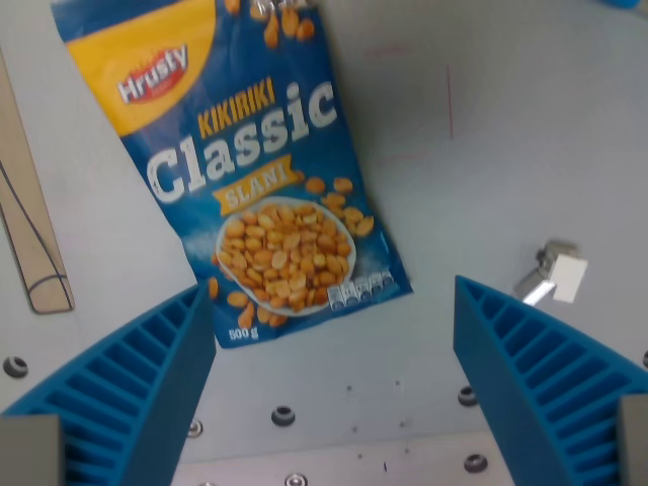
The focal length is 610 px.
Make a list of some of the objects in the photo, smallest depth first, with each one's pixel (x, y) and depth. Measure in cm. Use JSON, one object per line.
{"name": "blue peanut bag", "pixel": [230, 112], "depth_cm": 34.9}
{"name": "metal white connector", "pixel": [560, 270], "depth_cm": 39.8}
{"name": "wooden strip", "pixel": [27, 225], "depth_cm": 41.2}

